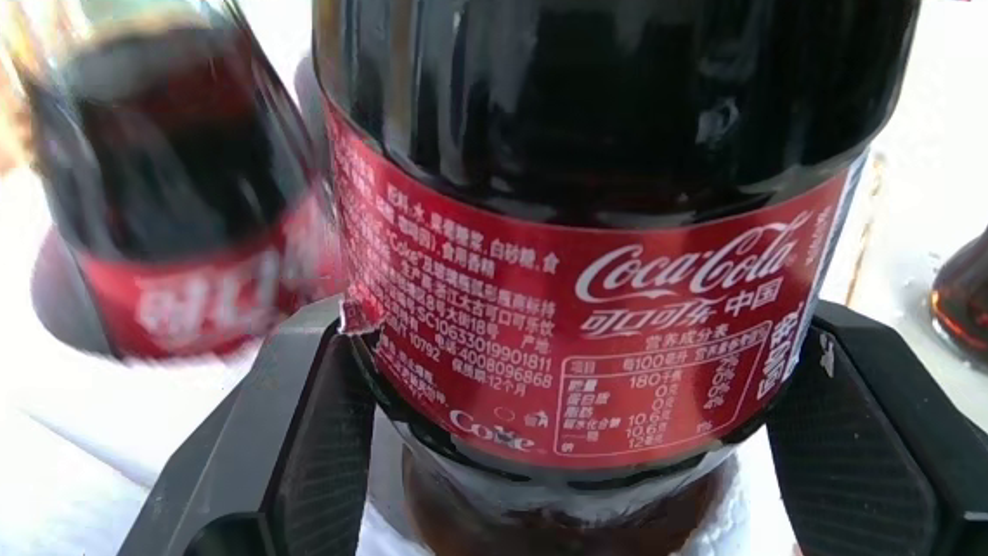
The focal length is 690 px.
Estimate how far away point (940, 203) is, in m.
0.33
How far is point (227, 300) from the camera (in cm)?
12.9
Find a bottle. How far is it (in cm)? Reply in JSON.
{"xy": [579, 252], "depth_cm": 5.4}
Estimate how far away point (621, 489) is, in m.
0.07
